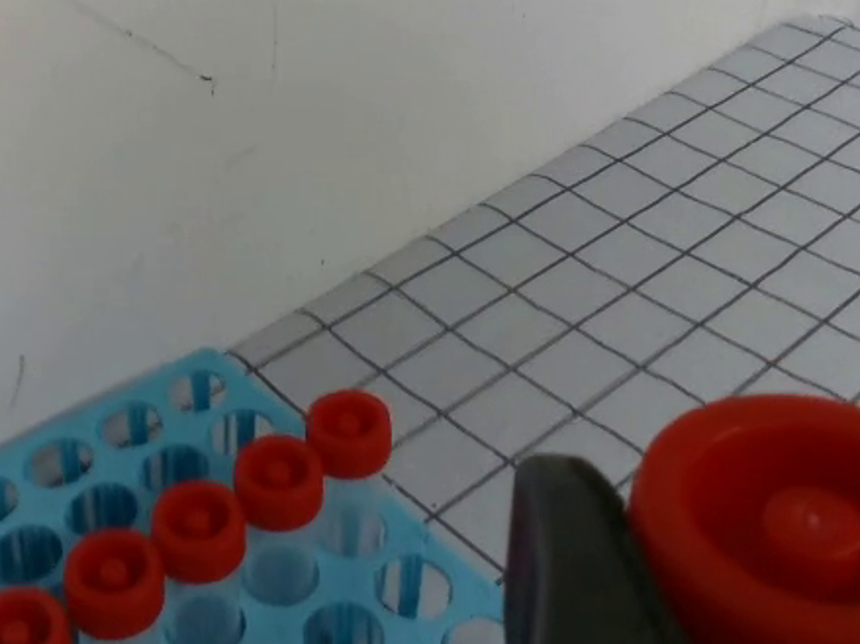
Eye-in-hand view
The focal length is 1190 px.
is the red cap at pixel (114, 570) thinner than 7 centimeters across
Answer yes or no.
yes
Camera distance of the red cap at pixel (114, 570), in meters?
0.349 meters
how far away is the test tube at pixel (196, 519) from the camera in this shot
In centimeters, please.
36.6 centimeters
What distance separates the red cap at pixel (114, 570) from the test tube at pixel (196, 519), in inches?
1.2 inches
